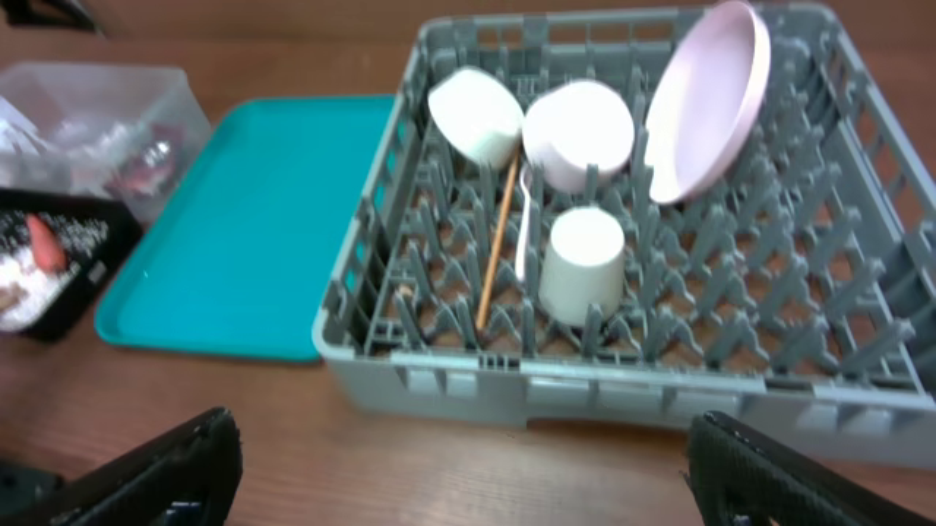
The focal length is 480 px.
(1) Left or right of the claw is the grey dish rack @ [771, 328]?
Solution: Right
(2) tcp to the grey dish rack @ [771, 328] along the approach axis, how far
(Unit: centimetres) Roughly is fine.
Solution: About 28 centimetres
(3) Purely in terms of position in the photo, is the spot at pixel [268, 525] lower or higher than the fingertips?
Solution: Lower
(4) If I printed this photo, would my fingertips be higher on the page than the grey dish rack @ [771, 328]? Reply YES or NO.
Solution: NO
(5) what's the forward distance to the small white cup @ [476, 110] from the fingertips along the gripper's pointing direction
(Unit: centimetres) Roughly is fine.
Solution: About 44 centimetres
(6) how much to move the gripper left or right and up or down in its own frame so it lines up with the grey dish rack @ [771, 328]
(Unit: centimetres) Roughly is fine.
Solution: 27 centimetres right, 16 centimetres down
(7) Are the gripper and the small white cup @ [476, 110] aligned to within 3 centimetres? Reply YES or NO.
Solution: YES
